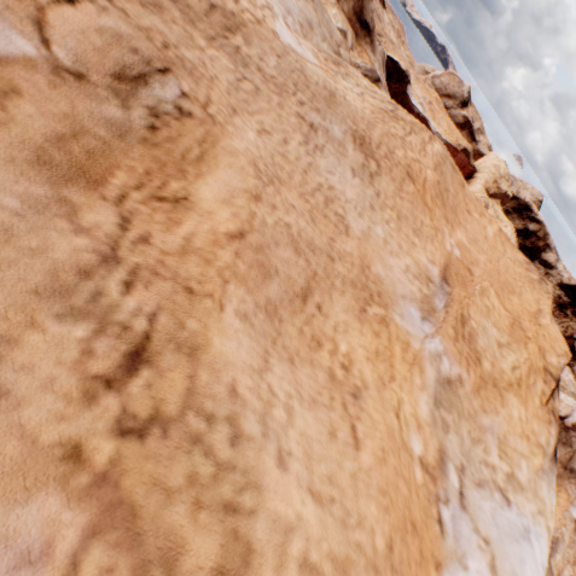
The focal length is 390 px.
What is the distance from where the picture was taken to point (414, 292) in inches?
262

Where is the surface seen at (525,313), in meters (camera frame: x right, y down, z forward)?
(5.69, 0.60, 9.04)

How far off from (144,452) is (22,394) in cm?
92

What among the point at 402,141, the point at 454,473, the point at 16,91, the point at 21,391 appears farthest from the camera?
the point at 402,141

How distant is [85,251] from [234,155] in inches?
103

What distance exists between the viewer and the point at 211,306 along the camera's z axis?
3.89 meters

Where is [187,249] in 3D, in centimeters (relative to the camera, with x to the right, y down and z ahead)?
(-106, -42, 416)

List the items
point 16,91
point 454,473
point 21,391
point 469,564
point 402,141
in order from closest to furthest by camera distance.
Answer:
1. point 21,391
2. point 16,91
3. point 469,564
4. point 454,473
5. point 402,141

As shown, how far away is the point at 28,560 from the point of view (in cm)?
229

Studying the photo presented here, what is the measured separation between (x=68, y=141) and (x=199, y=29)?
3.31 metres

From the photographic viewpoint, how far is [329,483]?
3.39 metres

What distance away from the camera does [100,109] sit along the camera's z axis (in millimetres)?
4399

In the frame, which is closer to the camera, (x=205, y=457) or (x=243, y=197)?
(x=205, y=457)

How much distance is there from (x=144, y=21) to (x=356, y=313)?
194 inches

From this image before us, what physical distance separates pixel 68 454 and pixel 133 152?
3.35 m

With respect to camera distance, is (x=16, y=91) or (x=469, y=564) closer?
(x=16, y=91)

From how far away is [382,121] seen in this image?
8.67m

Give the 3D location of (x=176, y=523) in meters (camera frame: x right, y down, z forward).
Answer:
(-0.72, 1.54, 2.58)

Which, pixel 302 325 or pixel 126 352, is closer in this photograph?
pixel 126 352

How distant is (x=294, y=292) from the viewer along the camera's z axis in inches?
197

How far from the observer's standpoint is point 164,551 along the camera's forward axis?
8.14 ft

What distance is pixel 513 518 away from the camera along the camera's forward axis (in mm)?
5727

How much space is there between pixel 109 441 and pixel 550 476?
7623 mm
